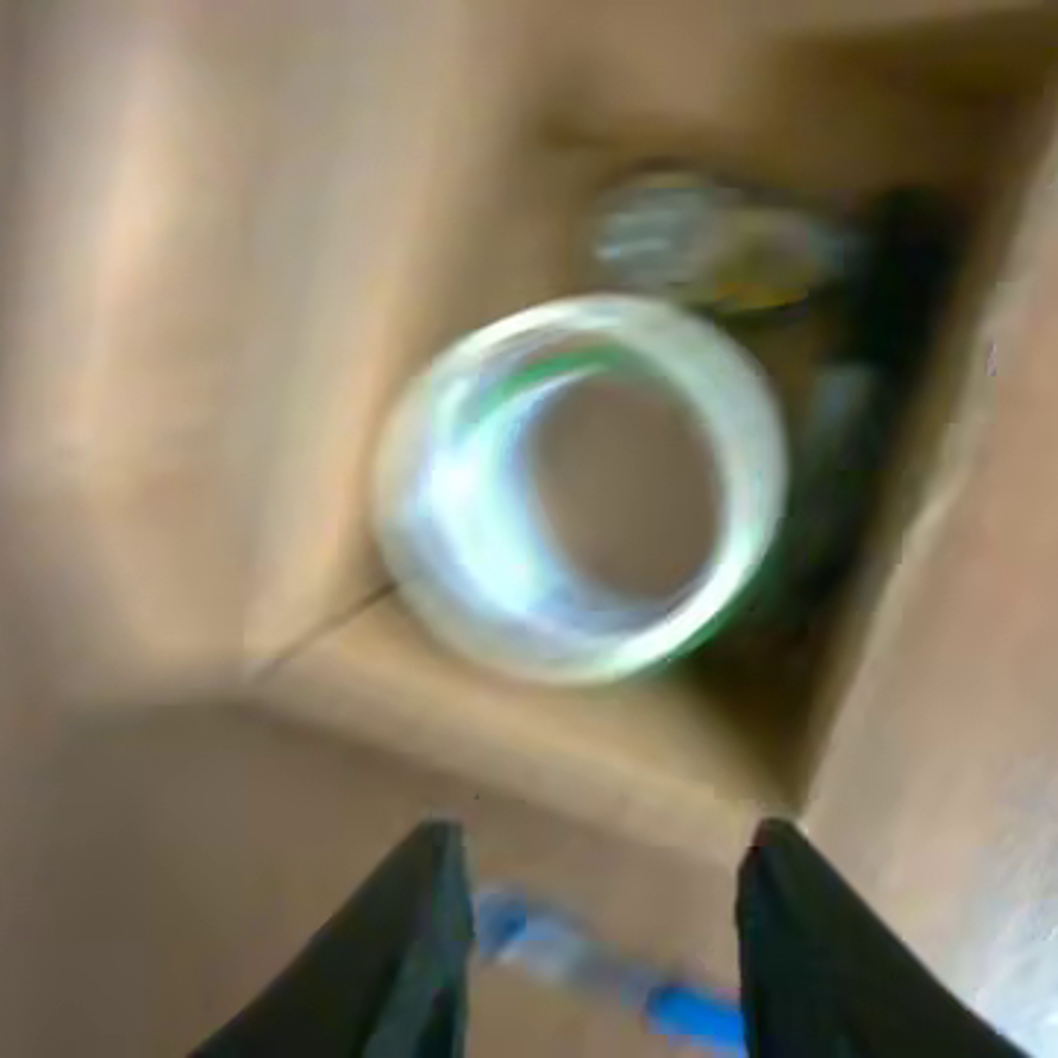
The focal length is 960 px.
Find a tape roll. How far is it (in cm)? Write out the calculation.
Location: (533, 618)
Opposite edges: (524, 314), (642, 668)
Size in pixels = sqrt((642 - 524)^2 + (668 - 314)^2) = 373 px
True size ≈ 9.1 cm
Distance = focal length * true size / size in pixels = 960 * 9.1 / 373 = 23.4 cm
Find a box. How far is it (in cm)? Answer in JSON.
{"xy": [321, 166], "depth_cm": 30.2}
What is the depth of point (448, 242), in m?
0.285
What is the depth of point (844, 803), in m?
0.315
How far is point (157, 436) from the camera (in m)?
0.325
